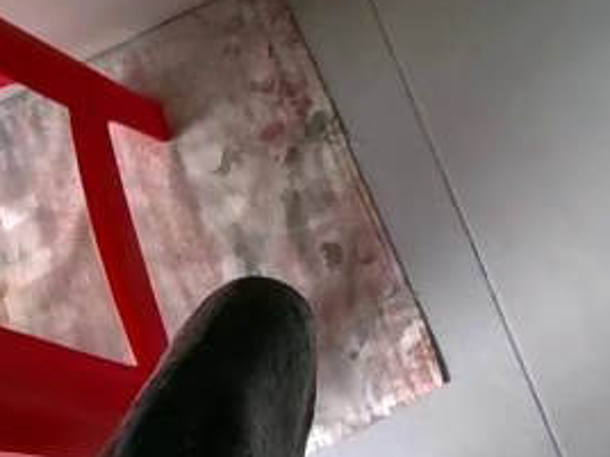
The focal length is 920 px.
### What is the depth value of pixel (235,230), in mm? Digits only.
750

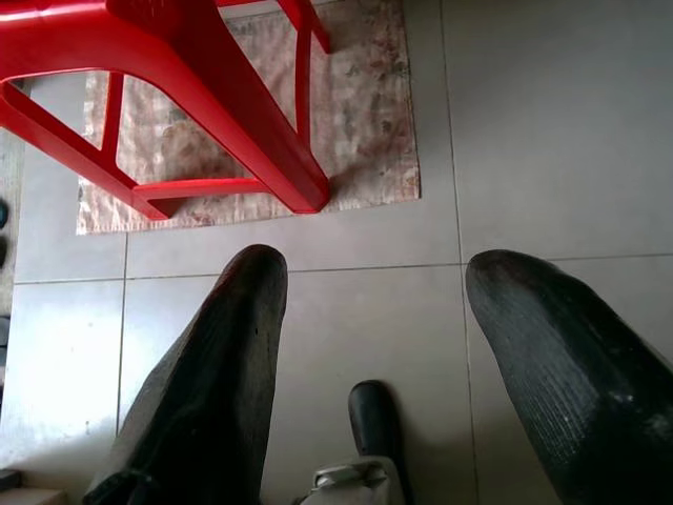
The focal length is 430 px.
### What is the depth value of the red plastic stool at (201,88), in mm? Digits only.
382

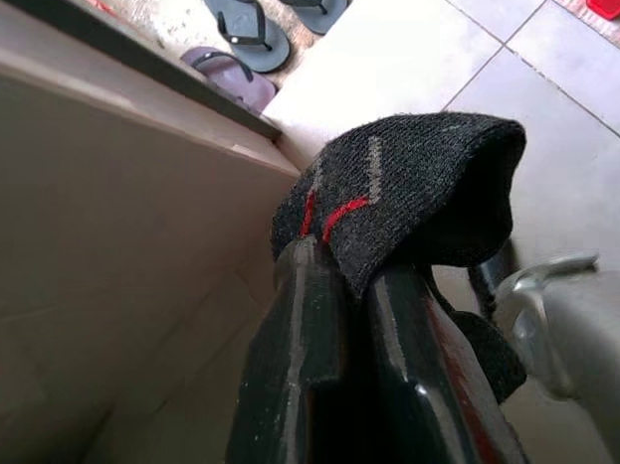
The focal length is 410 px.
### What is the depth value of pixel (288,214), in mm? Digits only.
131

